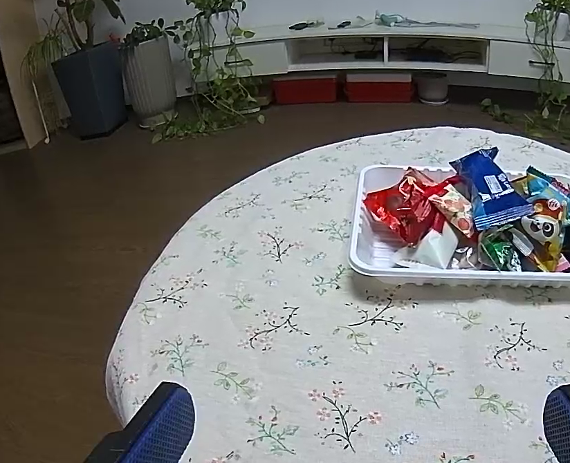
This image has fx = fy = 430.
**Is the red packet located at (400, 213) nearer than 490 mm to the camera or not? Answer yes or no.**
yes

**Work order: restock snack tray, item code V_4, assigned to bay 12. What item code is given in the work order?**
The item code is V_4.

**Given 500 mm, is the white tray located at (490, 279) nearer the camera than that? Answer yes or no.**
yes

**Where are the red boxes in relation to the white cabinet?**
Under the cabinet

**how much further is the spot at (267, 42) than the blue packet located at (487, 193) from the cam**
1580 mm

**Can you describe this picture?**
A white plastic tray of colourful wrapped snacks sits on a round table with a floral cloth, with potted plants and a low white cabinet in the background.

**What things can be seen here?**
Snack packets, tray, floral tablecloth, table, potted plants, cabinet, red boxes

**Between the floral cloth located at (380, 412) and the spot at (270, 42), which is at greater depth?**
the spot at (270, 42)

